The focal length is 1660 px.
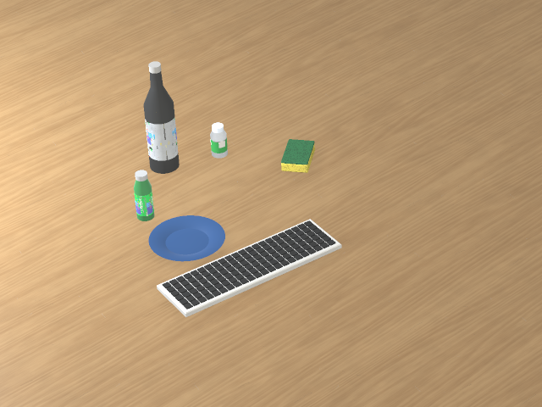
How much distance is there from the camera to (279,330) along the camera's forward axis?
12.186 ft

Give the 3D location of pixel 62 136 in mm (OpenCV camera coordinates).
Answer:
(-555, -179, 4410)

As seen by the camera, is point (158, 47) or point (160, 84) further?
point (158, 47)

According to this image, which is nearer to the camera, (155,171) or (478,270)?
(478,270)

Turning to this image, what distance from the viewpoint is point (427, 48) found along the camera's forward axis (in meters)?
4.696

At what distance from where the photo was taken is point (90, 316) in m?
3.784

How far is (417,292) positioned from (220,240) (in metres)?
0.504

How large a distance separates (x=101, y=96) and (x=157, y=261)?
785 millimetres

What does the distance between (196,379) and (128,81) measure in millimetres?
1279

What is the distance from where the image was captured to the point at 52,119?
448.1cm

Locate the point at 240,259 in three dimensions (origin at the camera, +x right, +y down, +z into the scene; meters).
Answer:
(-0.073, 0.131, 3.907)

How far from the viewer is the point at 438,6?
192.67 inches

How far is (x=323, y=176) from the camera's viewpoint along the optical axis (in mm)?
4200

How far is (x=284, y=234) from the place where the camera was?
397.9 cm

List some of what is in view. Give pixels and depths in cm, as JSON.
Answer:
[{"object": "plate", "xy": [186, 238], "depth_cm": 400.4}]

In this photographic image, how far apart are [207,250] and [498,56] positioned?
1173 mm

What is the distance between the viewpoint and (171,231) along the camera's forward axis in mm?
4029

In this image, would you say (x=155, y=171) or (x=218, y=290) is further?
(x=155, y=171)
